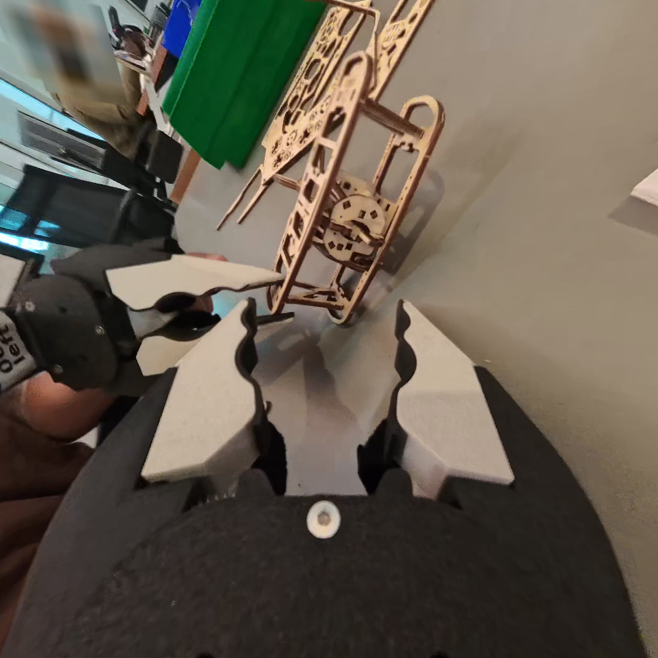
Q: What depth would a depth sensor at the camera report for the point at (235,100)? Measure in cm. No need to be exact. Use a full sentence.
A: Looking through the camera, the point at (235,100) is about 36 cm away.
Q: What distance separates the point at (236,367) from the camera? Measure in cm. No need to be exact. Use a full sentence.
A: The distance from the camera to the point at (236,367) is 9 cm.
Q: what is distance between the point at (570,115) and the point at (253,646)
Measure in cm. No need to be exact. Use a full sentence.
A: The distance from the point at (570,115) to the point at (253,646) is 21 cm.
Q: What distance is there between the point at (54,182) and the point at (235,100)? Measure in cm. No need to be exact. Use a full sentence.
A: A straight line from the point at (54,182) to the point at (235,100) would be 140 cm long.
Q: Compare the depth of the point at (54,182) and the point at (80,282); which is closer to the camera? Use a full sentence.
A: From the camera's viewpoint, the closer of the point at (54,182) and the point at (80,282) is the point at (80,282).
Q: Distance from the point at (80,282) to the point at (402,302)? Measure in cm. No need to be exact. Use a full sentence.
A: The real-world distance between the point at (402,302) and the point at (80,282) is approximately 18 cm.
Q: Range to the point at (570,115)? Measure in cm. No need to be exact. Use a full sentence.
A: From the lens, the point at (570,115) is about 13 cm away.
